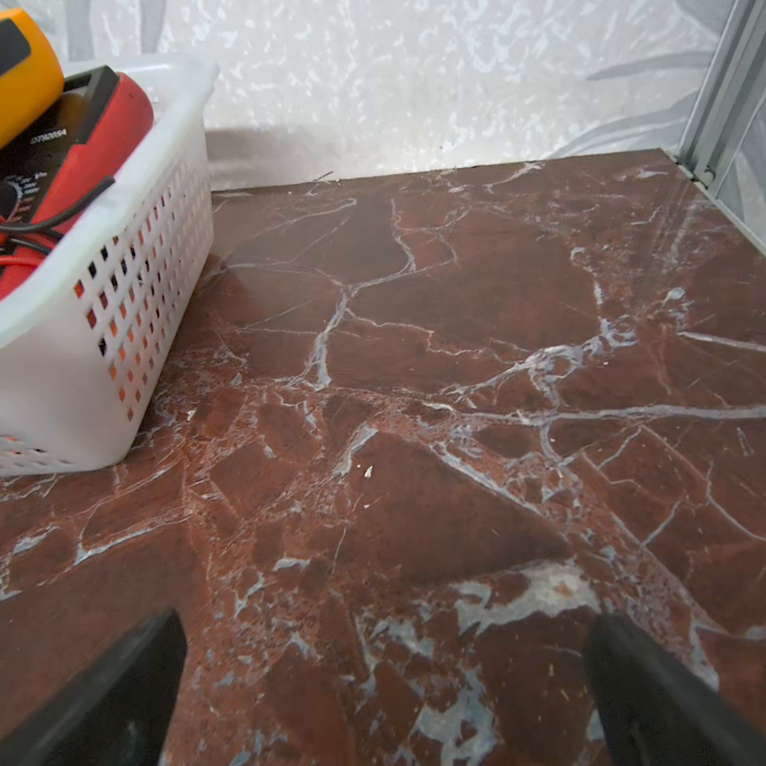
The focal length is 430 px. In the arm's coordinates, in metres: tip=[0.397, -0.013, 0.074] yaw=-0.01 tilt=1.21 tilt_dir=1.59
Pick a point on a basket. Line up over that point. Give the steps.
Basket: at (22, 392)
Going straight down, the gripper lands at: (401, 693)
Error right in the image ≈ -0.122 m
Error up in the image ≈ 0.069 m
Image right, in the arm's axes = (cos(yaw), sin(yaw)) = (cos(-0.01), sin(-0.01)) = (1.000, -0.010)
Image up, in the arm's axes = (-sin(yaw), cos(yaw)) = (0.010, 1.000)
Move = error right * image right + error up * image up = -0.122 * (1.000, -0.010) + 0.069 * (0.010, 1.000) = (-0.121, 0.070) m
Target = tip + move = (0.397, -0.013) + (-0.121, 0.070) = (0.276, 0.057) m
Distance to move = sqrt((-0.121)^2 + 0.070^2) = 0.140 m
Already lined up (within 0.02 m)? 0.140 >= 0.02, so no
